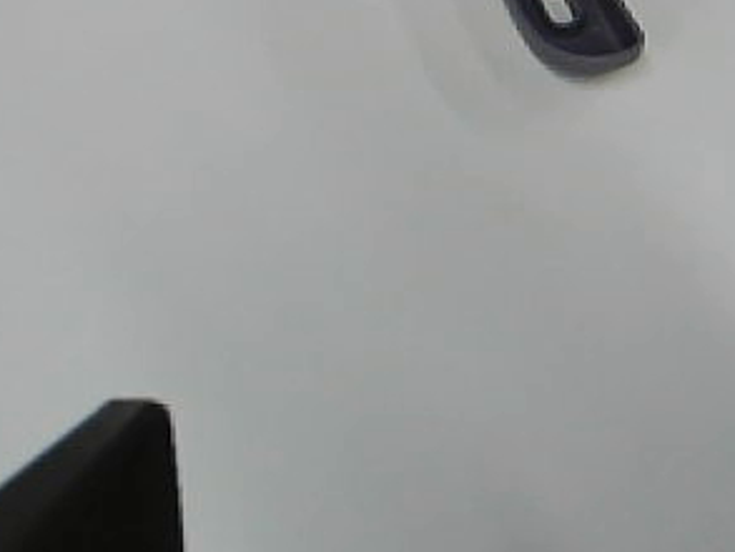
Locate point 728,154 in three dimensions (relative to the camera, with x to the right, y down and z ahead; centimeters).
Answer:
(10.2, -3.4, 34.1)

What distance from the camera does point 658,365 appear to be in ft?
1.08

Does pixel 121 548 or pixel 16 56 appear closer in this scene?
pixel 121 548

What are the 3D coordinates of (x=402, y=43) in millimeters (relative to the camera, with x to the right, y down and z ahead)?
(10, -70, 372)

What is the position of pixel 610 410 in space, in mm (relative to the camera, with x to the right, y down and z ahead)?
(64, 36, 328)

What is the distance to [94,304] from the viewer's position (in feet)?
1.22

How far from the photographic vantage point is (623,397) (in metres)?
0.33

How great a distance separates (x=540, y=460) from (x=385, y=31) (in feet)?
0.45

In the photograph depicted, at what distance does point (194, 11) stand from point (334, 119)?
2.38 inches

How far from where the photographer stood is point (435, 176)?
14.10 inches

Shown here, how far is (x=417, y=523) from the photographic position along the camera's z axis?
0.33 meters

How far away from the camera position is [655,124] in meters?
0.35

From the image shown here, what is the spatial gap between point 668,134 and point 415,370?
98 millimetres

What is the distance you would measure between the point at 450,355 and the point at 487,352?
10 millimetres

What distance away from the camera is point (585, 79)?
356 millimetres

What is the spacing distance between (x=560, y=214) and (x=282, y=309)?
83 mm

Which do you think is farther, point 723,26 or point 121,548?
point 723,26

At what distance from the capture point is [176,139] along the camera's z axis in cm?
38.0

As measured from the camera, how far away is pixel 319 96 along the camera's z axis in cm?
37.3

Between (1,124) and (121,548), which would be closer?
(121,548)

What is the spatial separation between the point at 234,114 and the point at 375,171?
4.8 cm
